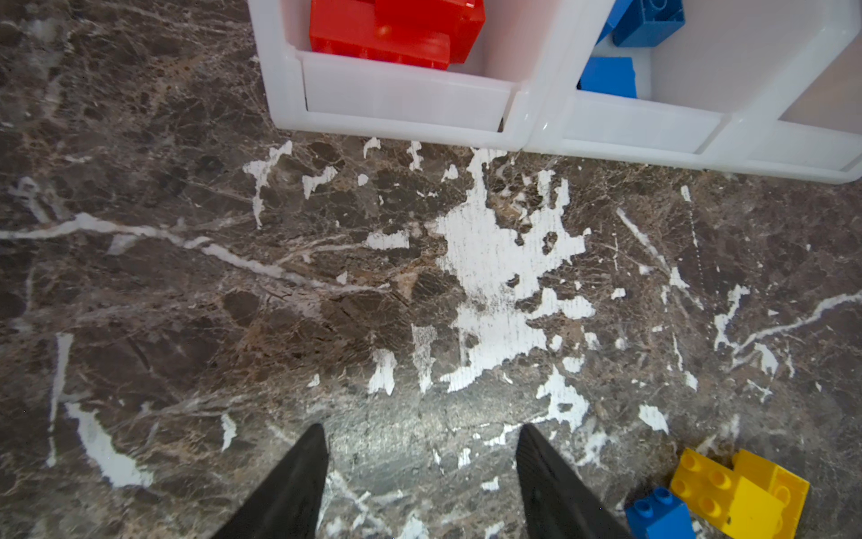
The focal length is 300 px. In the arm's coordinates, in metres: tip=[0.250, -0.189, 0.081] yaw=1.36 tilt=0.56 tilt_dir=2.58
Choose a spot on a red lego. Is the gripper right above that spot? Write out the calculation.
Red lego: pixel (345, 32)
Spot straight below the gripper: (388, 375)
Gap right in the picture ≈ -0.024 m
Gap up in the picture ≈ 0.149 m
Picture right, in the arm's axes = (cos(yaw), sin(yaw)) = (cos(1.36), sin(1.36)) = (0.209, 0.978)
Picture up, in the arm's axes = (-sin(yaw), cos(yaw)) = (-0.978, 0.209)
Move = gap right × picture right + gap up × picture up = -0.024 × (0.209, 0.978) + 0.149 × (-0.978, 0.209) = (-0.151, 0.008) m
Target = tip + move = (0.250, -0.189) + (-0.151, 0.008) = (0.099, -0.181) m
Length of the move = √((-0.151)² + 0.008²) = 0.151 m
Lined up (within 0.02 m)? 0.151 ≥ 0.02, so no
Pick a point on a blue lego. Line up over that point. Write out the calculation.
Blue lego: pixel (660, 519)
Spot straight below the gripper: (388, 375)
Gap right in the picture ≈ 0.163 m
Gap up in the picture ≈ -0.088 m
Picture right, in the arm's axes = (cos(yaw), sin(yaw)) = (cos(1.36), sin(1.36)) = (0.209, 0.978)
Picture up, in the arm's axes = (-sin(yaw), cos(yaw)) = (-0.978, 0.209)
Move = gap right × picture right + gap up × picture up = 0.163 × (0.209, 0.978) + (-0.088) × (-0.978, 0.209) = (0.120, 0.141) m
Target = tip + move = (0.250, -0.189) + (0.120, 0.141) = (0.370, -0.048) m
Length of the move = √(0.120² + 0.141²) = 0.185 m
Lined up to begin with (within 0.02 m)? 0.185 ≥ 0.02, so no
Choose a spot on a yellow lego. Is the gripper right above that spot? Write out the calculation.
Yellow lego: pixel (716, 492)
Spot straight below the gripper: (388, 375)
Gap right in the picture ≈ 0.193 m
Gap up in the picture ≈ -0.071 m
Picture right, in the arm's axes = (cos(yaw), sin(yaw)) = (cos(1.36), sin(1.36)) = (0.209, 0.978)
Picture up, in the arm's axes = (-sin(yaw), cos(yaw)) = (-0.978, 0.209)
Move = gap right × picture right + gap up × picture up = 0.193 × (0.209, 0.978) + (-0.071) × (-0.978, 0.209) = (0.110, 0.174) m
Target = tip + move = (0.250, -0.189) + (0.110, 0.174) = (0.360, -0.015) m
Length of the move = √(0.110² + 0.174²) = 0.206 m
Lined up (within 0.02 m)? 0.206 ≥ 0.02, so no
